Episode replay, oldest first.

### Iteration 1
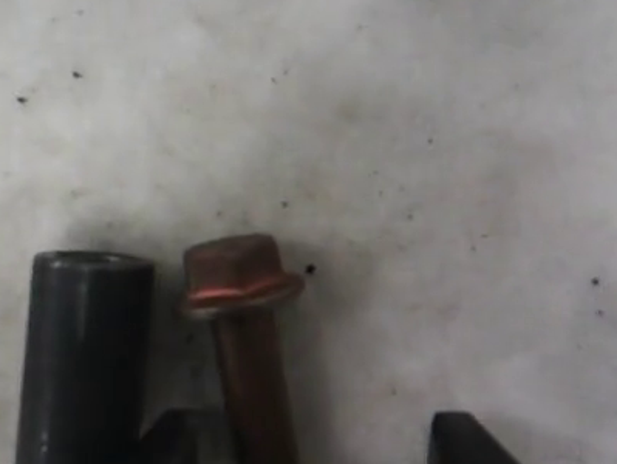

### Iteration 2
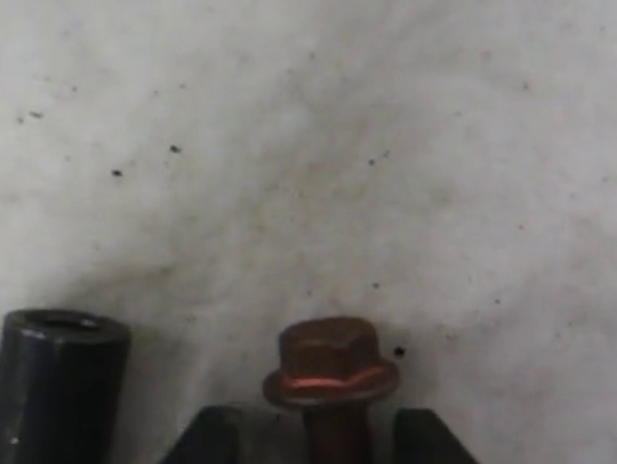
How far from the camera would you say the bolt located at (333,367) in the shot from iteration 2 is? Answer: Around 10.6 centimetres.
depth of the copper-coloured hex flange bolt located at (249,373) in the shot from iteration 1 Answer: About 11.2 centimetres from the camera.

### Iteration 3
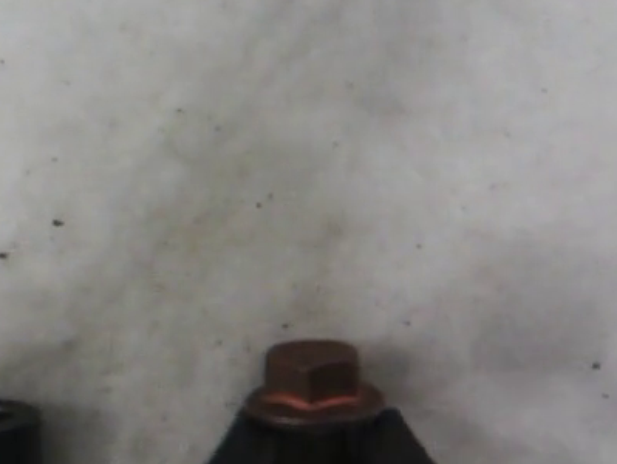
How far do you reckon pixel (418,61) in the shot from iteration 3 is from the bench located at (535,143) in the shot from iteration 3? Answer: The distance is about 2.2 centimetres.
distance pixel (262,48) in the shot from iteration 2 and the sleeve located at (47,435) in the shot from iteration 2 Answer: Roughly 6.4 centimetres.
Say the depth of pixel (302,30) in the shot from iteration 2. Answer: 11.7 centimetres.
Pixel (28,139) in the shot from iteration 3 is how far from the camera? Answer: Close to 11.3 centimetres.
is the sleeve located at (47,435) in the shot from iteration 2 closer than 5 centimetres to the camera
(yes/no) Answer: No
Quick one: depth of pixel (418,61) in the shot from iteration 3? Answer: The camera is 11.8 centimetres from pixel (418,61) in the shot from iteration 3.
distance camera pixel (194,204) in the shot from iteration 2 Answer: Approximately 11.7 centimetres.
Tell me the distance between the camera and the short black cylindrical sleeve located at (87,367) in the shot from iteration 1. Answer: 10.8 centimetres.
